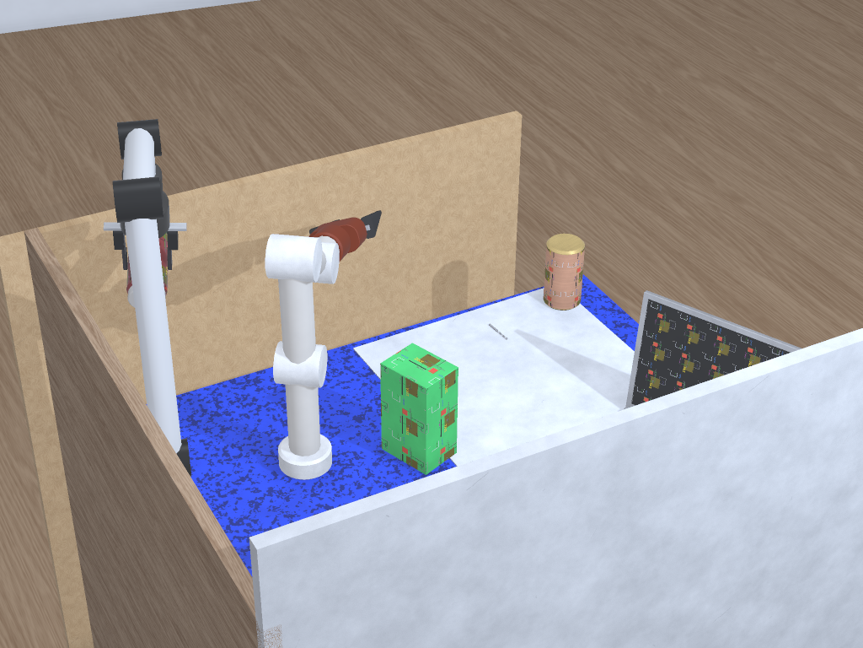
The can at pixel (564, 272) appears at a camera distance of 2.66m.
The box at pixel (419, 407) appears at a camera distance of 2.28m.
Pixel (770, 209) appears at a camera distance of 4.47m.
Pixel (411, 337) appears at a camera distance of 2.64m.
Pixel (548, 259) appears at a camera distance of 2.66m.
